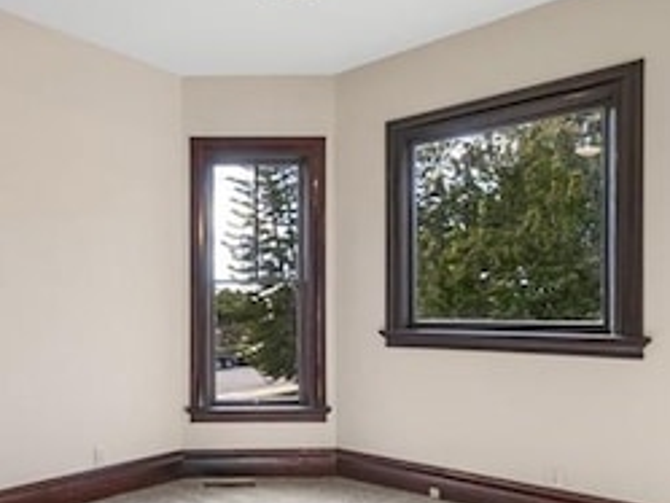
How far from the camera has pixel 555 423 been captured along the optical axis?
409 centimetres

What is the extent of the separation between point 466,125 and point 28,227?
105 inches

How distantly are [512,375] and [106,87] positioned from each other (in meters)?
2.99

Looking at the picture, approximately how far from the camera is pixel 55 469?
390 cm

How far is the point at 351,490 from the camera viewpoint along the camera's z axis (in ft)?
15.0

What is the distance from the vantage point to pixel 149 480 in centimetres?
446

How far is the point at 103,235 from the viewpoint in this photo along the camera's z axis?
434cm

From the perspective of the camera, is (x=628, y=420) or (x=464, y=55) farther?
(x=464, y=55)

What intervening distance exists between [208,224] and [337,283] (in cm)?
99

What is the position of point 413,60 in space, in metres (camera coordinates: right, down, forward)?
(0.44, -1.19, 4.82)

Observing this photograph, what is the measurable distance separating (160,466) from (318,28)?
2.91 metres

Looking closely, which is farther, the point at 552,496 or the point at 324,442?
the point at 324,442

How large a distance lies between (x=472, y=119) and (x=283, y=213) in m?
1.39

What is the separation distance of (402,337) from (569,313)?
1.01m

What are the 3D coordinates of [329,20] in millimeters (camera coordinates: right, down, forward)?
(-75, -1285, 4210)

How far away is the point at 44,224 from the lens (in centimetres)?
395

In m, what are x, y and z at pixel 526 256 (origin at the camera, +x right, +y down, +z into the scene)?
(1.04, 0.05, 4.37)

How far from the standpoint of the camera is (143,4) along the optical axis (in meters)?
3.82

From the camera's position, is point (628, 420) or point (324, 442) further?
point (324, 442)

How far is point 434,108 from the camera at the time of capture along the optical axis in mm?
4702

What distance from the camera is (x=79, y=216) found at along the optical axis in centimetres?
418
